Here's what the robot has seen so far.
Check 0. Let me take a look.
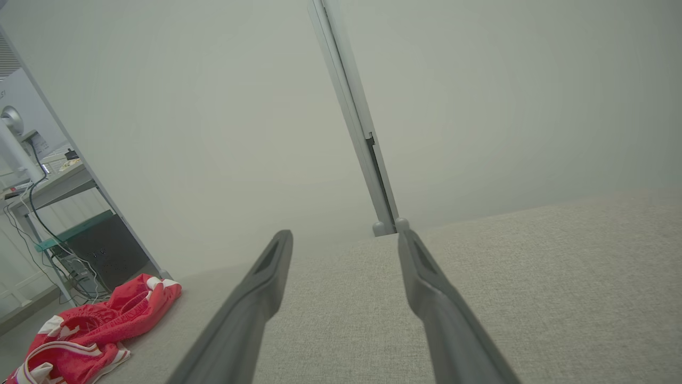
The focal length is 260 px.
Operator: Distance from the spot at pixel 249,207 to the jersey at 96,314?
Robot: Just about 20.4 in.
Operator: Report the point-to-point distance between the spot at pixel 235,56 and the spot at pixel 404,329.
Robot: Around 30.1 in, point to point.
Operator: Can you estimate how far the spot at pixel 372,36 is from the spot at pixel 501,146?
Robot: Close to 16.1 in.
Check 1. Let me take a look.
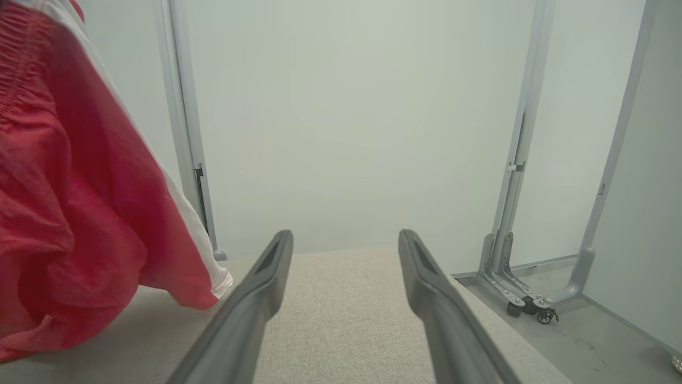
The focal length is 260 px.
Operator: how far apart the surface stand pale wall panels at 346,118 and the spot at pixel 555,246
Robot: Around 39.0 in.
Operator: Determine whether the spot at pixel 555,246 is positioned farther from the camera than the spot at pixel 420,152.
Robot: Yes
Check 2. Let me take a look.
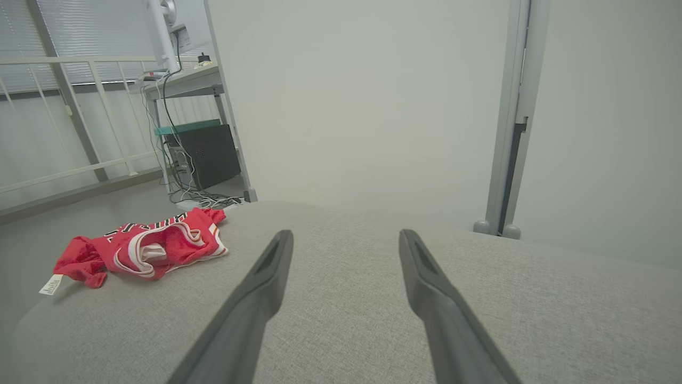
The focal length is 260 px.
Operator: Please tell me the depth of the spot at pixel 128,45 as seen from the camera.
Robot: I'd say 95.5 in.
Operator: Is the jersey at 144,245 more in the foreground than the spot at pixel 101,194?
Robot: Yes
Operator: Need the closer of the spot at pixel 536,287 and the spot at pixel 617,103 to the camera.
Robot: That's the spot at pixel 536,287.
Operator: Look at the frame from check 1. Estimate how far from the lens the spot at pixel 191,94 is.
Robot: Maybe 26.6 in.
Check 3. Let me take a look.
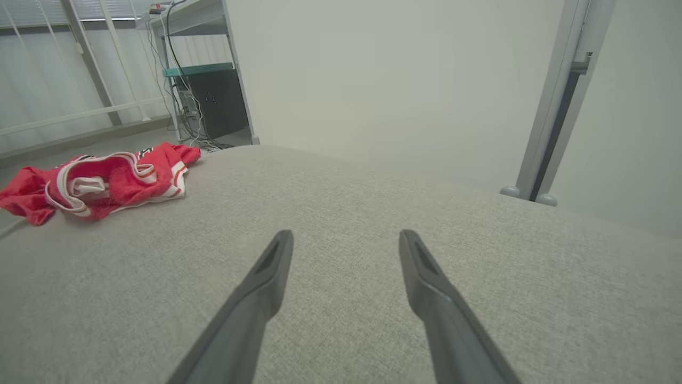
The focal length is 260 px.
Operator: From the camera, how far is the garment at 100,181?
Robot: Somewhere near 11.3 in.
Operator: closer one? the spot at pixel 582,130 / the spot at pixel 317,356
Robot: The spot at pixel 317,356 is nearer.
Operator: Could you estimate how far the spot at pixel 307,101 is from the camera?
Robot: Roughly 33.9 in.
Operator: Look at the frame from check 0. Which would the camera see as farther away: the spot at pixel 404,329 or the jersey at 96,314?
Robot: The more distant is the jersey at 96,314.
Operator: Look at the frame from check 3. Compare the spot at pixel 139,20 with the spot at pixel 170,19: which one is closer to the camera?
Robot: The spot at pixel 170,19 is nearer the lens.
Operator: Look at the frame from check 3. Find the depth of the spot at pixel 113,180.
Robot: It's roughly 11.8 in from the lens.
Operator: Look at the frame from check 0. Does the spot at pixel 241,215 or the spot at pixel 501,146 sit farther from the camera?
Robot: Farther: the spot at pixel 241,215
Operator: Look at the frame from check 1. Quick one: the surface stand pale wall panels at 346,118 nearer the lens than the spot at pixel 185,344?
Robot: No
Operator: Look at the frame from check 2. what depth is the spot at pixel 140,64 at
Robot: I'd estimate 99.1 in.
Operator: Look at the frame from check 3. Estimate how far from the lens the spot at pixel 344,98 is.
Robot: Around 30.3 in.
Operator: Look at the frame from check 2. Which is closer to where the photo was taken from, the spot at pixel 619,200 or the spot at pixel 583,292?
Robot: The spot at pixel 583,292 is nearer the lens.
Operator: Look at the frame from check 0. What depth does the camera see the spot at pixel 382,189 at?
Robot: Roughly 31.0 in.
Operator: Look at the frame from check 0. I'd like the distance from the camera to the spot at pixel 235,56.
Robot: 27.2 in or so.
